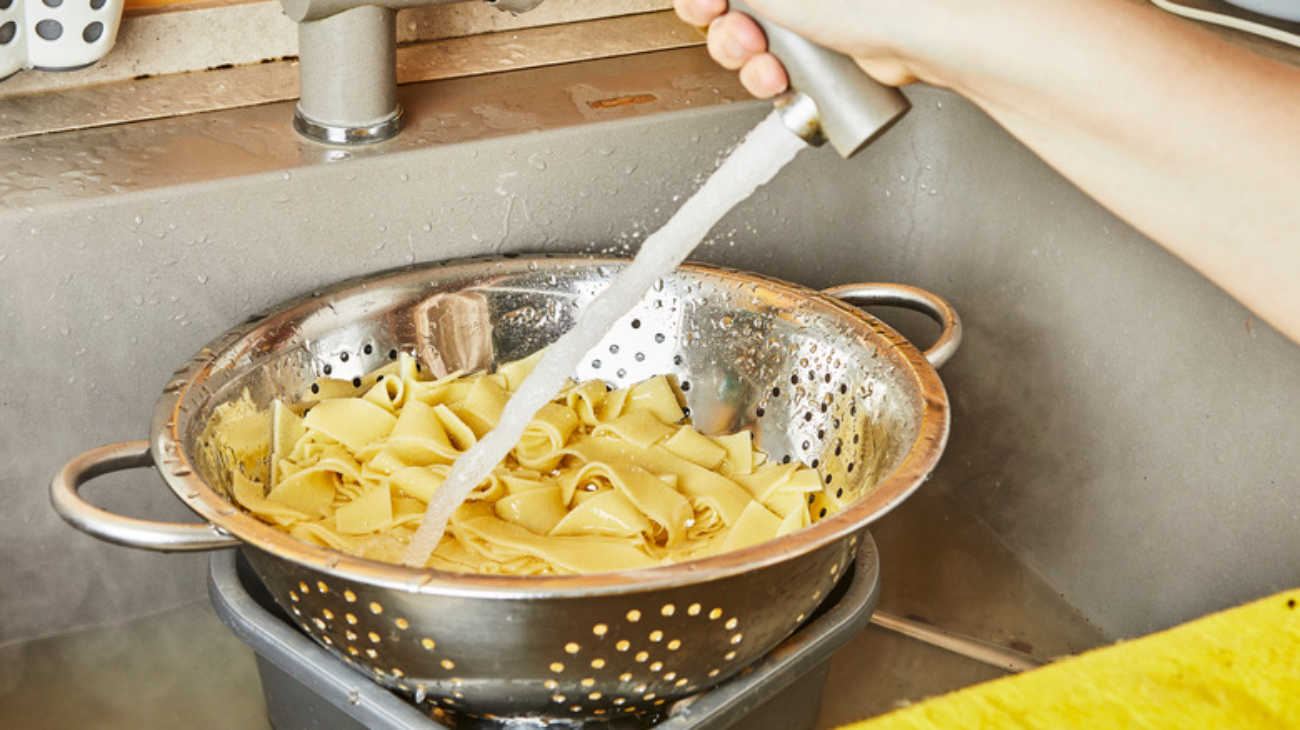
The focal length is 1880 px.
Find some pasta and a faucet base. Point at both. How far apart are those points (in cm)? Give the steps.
Pasta: pixel (535, 495), depth ≈ 72.6 cm
Faucet base: pixel (349, 132), depth ≈ 77.7 cm
Offset across the image ≈ 16.7 cm
Depth offset = 77.7 - 72.6 = 5.1 cm
Total distance = √(offset across the image² + depth offset²) = √(16.7² + 5.1²) = 17.5 cm
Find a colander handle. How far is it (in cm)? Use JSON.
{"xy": [122, 522], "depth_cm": 61.6}
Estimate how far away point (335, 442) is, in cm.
74.0
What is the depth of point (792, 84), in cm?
60.1
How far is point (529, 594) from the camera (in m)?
0.578
